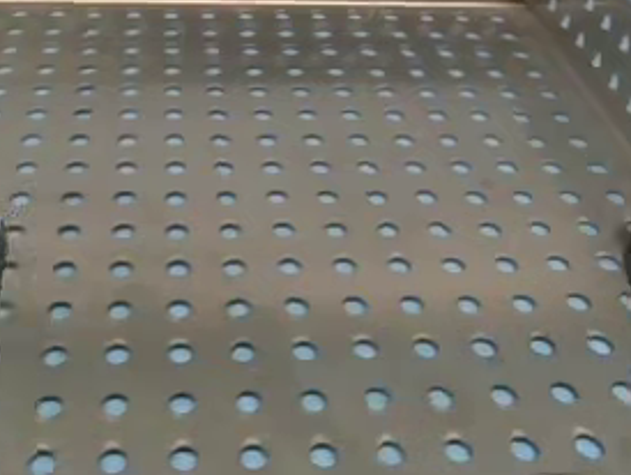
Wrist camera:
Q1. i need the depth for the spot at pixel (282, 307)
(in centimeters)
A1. 24.0 centimeters

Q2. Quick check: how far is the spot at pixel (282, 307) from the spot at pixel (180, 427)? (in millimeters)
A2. 46 millimeters

